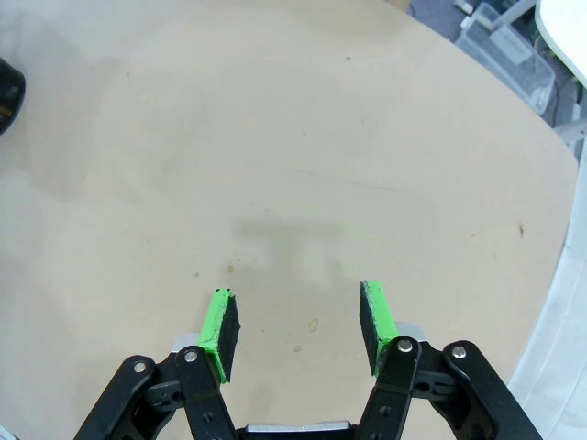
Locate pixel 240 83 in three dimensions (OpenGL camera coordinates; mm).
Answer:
(-44, 118, -256)

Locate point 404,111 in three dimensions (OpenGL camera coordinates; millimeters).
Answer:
(97, 101, -271)

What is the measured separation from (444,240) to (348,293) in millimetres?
97

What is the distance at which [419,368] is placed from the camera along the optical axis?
9.3 centimetres

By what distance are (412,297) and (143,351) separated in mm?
226

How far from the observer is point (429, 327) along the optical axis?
0.26m

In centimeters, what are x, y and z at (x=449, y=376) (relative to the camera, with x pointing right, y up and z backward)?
(4.9, -4.7, -8.9)

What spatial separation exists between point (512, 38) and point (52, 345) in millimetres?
1911

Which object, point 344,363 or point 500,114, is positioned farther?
point 500,114

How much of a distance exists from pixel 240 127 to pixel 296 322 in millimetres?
159

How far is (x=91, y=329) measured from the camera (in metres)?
0.23

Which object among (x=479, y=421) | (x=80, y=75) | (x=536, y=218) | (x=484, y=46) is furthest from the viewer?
(x=484, y=46)

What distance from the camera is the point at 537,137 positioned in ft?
0.96

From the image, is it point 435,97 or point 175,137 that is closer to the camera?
point 175,137

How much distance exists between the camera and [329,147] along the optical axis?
0.26 meters

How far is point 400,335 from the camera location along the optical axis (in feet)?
0.36

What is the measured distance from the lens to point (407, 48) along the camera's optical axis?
276 mm

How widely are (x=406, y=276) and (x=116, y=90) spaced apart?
29.6 centimetres

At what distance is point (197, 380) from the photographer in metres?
0.09

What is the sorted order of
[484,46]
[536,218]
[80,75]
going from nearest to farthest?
[80,75]
[536,218]
[484,46]

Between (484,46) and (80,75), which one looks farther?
(484,46)

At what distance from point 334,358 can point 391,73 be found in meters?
0.25

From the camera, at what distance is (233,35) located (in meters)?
0.26
